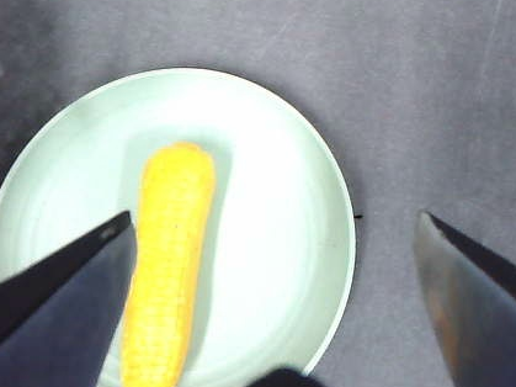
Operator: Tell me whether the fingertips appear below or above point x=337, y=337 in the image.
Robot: above
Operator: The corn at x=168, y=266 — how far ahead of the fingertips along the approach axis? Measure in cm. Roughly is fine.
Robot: 12
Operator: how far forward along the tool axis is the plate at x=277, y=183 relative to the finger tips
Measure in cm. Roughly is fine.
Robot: 18
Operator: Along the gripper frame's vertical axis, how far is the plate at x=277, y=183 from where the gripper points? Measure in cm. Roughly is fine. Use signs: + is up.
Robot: -8
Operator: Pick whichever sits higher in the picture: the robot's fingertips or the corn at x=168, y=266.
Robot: the robot's fingertips
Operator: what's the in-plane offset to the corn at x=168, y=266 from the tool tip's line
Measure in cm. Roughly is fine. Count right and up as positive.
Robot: (-5, -10)
